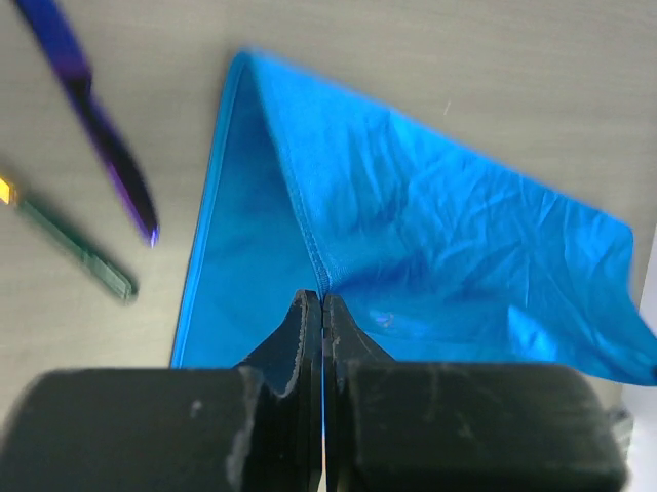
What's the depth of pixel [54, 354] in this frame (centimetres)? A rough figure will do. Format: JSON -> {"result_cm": 25}
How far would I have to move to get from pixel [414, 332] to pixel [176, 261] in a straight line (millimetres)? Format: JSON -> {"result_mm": 206}
